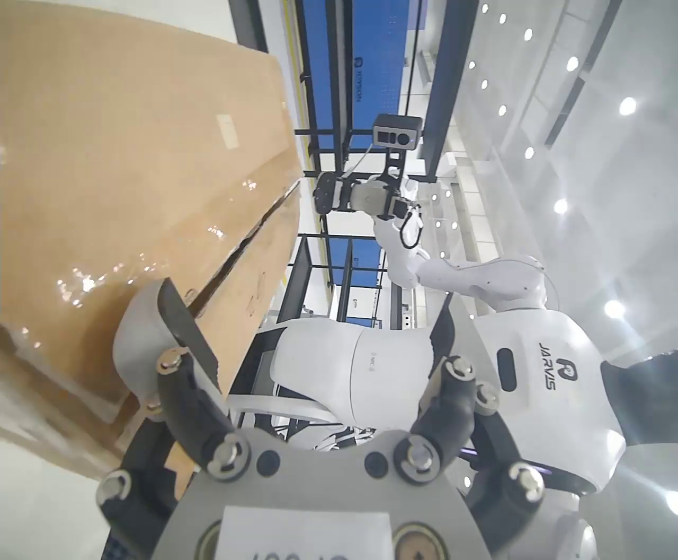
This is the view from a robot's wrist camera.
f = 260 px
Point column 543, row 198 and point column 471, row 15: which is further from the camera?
Point column 543, row 198
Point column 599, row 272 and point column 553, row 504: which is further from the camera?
Point column 599, row 272
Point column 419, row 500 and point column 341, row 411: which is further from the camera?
Point column 341, row 411
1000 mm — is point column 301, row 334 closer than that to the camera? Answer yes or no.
Yes
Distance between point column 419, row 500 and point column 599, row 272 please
5593 mm
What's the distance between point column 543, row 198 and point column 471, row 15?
5666 mm
